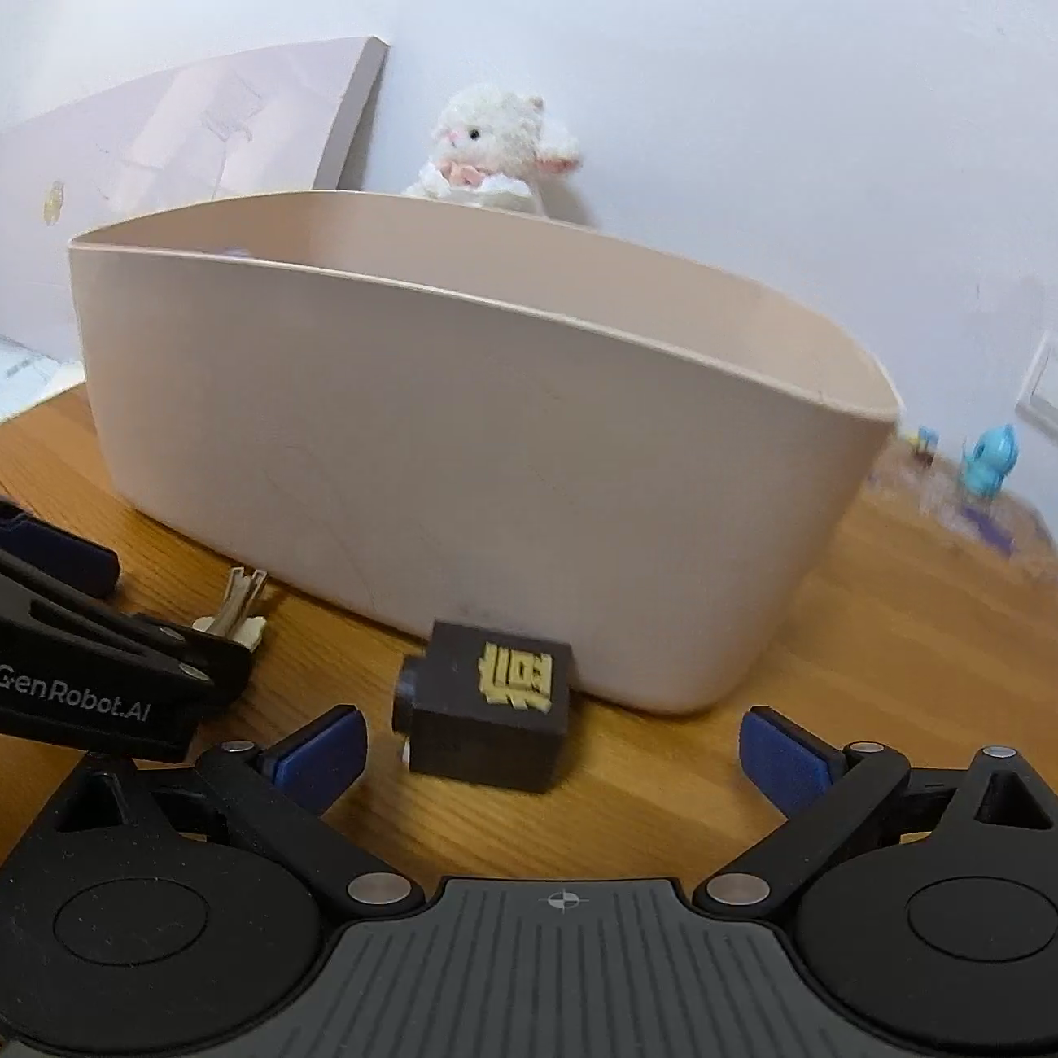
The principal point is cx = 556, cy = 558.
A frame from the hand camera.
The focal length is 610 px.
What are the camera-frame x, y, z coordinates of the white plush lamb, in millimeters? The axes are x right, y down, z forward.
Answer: [-55, -376, 444]
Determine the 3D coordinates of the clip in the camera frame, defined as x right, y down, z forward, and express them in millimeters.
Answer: [-105, 13, 179]
